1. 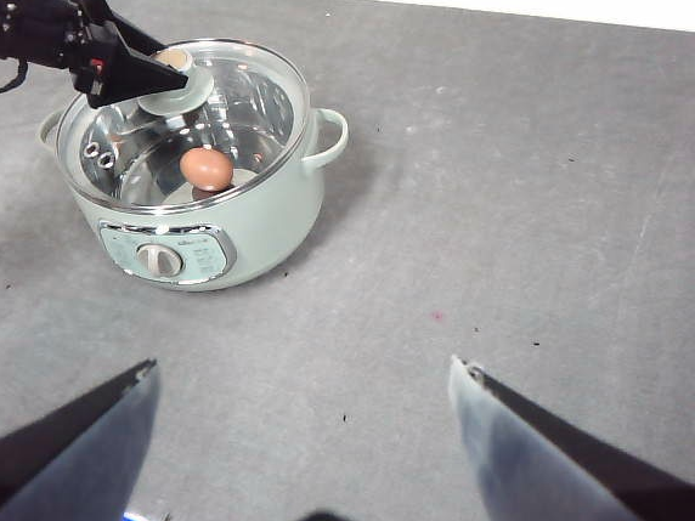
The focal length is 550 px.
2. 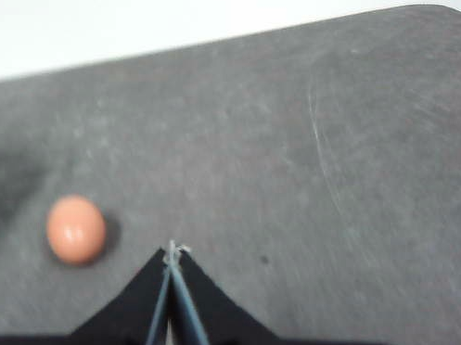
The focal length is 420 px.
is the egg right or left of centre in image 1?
left
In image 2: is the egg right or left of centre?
left
